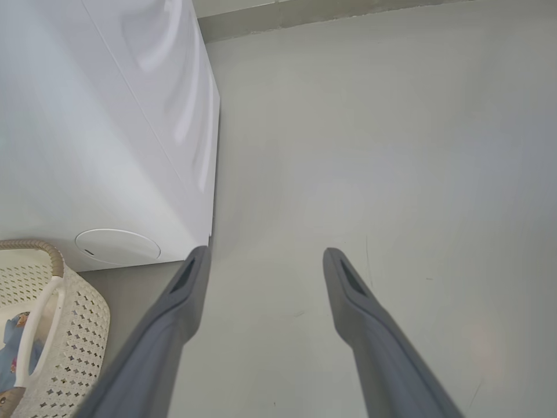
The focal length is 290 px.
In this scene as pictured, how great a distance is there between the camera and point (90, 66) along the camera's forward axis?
0.20m

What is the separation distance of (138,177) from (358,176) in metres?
0.36

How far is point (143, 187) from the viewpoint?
28.7 cm

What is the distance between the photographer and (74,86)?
19.1 centimetres

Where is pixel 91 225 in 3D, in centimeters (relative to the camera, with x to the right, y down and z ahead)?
(-22.8, 2.1, 33.2)

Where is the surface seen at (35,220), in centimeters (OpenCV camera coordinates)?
(-28.7, 1.4, 31.2)

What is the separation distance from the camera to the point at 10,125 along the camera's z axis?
0.21m

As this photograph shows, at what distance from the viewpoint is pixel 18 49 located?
166 millimetres

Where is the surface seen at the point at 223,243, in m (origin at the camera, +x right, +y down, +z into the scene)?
(-0.088, 0.057, 0.457)

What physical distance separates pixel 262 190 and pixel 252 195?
0.02 metres

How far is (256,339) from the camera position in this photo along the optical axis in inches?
14.44

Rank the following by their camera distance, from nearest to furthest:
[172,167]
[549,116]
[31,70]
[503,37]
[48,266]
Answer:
[31,70], [172,167], [48,266], [549,116], [503,37]

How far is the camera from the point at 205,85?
52.3 centimetres

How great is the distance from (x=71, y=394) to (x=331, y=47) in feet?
2.83

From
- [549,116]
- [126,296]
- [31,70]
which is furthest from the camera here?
[549,116]

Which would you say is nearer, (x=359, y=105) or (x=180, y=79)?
(x=180, y=79)

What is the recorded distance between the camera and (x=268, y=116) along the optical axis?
620 mm

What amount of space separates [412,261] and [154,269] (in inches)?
15.21

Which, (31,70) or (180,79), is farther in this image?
(180,79)

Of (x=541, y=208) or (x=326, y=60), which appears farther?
(x=326, y=60)

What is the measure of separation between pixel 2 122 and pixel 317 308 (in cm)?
38.2

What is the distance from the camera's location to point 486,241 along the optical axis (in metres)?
0.41

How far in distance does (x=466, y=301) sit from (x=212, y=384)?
33.1 cm
